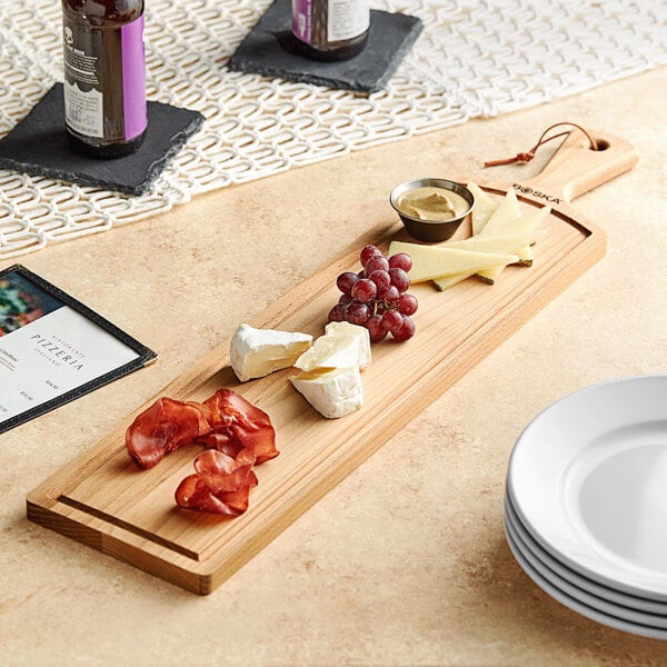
Find the depth of the brie cheese wedge near <265, 350>. Give it in metres. Return JSON. Answer: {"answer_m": 1.22}
Let's figure out how wide the brie cheese wedge near <265, 350> is. Give it in metres. Return JSON. Answer: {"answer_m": 0.03}
Next, the distance between the wooden serving board near <302, 434> and the red grape bunch near <378, 296>. Give it in metres. Return JSON. Answer: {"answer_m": 0.13}
Looking at the picture, what's the actual width of the red grape bunch near <378, 296>? Give it in metres. Return JSON. Answer: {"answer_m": 0.06}
